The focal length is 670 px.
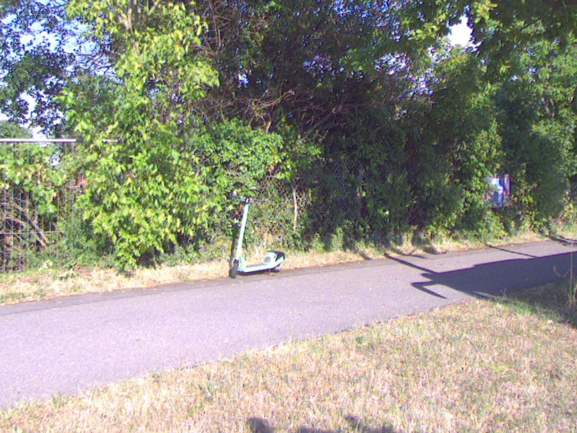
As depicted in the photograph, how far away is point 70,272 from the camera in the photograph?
26.7 feet

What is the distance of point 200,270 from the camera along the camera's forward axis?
9495 mm

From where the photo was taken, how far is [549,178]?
69.8ft

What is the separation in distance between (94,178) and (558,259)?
9.95 meters

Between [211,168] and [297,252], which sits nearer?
[211,168]

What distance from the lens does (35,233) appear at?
9252 mm

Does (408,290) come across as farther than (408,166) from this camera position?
No

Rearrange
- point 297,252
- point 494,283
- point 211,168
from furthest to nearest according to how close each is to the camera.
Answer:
point 297,252, point 494,283, point 211,168

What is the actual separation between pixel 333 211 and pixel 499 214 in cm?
702

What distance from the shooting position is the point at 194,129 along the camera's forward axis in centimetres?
1097

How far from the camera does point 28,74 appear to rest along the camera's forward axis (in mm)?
9782

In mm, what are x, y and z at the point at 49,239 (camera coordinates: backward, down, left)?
(-9138, 314, 3390)

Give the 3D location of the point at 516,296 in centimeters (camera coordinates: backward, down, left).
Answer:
(-910, 100, -295)

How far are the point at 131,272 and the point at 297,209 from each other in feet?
12.5

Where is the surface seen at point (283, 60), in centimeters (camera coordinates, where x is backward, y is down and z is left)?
(-1175, -265, 11)

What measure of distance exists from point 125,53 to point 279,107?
483cm

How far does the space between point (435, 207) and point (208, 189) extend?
711 cm

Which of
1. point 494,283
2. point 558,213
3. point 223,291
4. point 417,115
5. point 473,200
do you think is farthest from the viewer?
point 558,213

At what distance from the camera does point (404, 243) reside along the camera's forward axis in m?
14.5

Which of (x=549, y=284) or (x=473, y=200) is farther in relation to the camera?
(x=473, y=200)

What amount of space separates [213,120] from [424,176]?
6.55 metres

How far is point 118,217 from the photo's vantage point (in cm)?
843

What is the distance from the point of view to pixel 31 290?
743 cm
